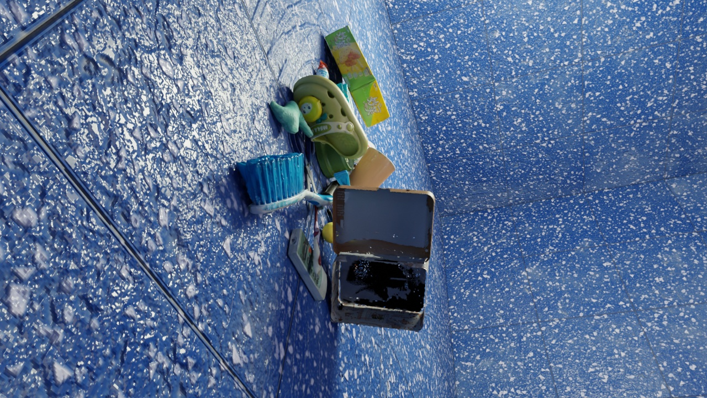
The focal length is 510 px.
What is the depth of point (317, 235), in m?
0.87
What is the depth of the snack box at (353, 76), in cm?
128.4
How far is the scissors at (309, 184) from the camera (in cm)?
94.8
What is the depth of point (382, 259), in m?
0.88
